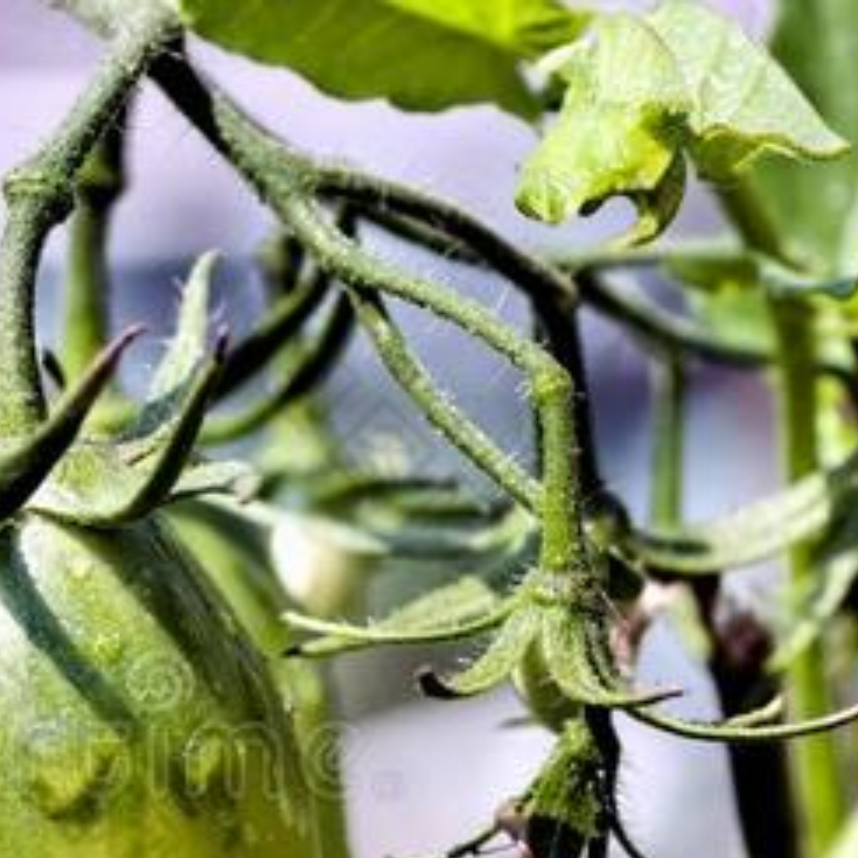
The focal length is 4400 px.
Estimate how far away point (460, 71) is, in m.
0.38
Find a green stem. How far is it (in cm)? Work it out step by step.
Position in the image: (807, 572)
Edge pixels: (793, 299), (821, 852)
Size in the image = sqrt((821 - 793)^2 + (852 - 299)^2) = 554 px
True size ≈ 5.3 cm
Distance = focal length * true size / size in the image = 4400 * 5.3 / 554 = 42.1 cm
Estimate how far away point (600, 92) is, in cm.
33.4
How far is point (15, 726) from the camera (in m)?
0.33
